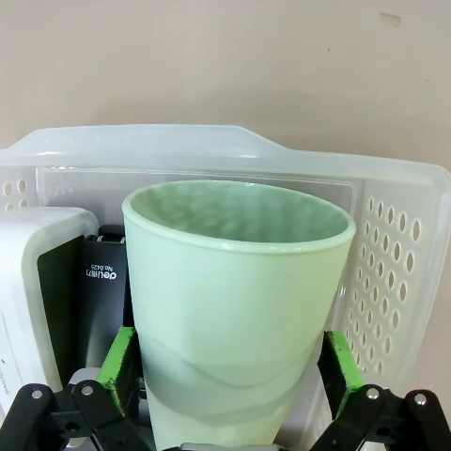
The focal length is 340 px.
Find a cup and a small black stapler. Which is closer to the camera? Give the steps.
Cup: pixel (239, 283), depth ≈ 8.5 cm
Small black stapler: pixel (102, 283), depth ≈ 14.8 cm
Depths: 8.5 < 14.8
Answer: cup
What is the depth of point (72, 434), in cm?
8.7
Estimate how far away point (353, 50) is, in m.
0.137
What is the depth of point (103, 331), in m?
0.151
